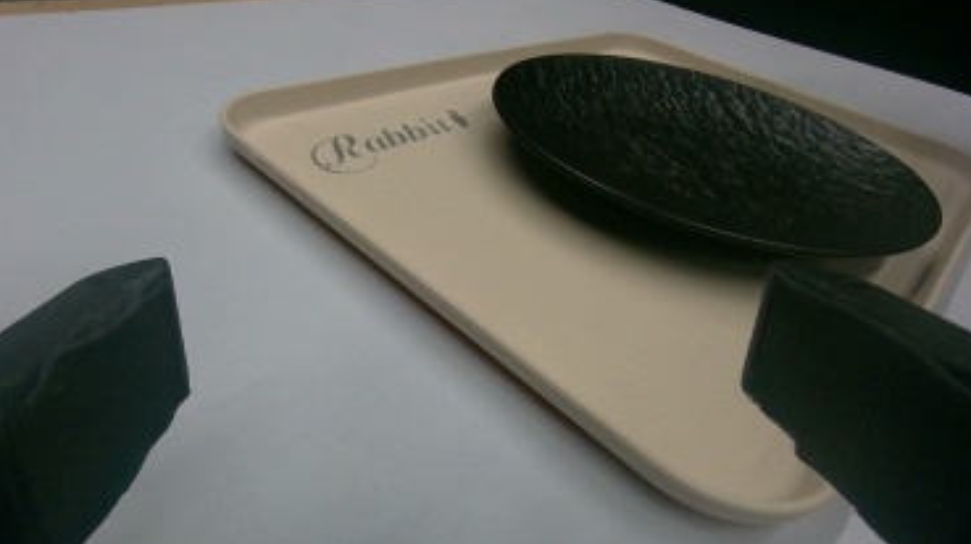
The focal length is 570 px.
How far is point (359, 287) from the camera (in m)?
0.193
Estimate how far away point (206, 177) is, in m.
0.232
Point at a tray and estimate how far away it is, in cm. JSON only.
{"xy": [553, 314], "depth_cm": 19.6}
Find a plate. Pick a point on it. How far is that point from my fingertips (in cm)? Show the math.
Where the fingertips would meet: pixel (451, 277), depth ≈ 10.8 cm
Plate: pixel (714, 145), depth ≈ 30.5 cm
Forward = object depth - fingertip depth = 30.5 - 10.8 = 19.7 cm
Right of the fingertips ≈ 15.0 cm
Down from the fingertips ≈ -8.0 cm
Straight-line distance = √(forward² + right² + down²) = √(19.7² + 15.0² + (-8.0)²) = 26.0 cm
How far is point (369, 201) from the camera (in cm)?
23.3
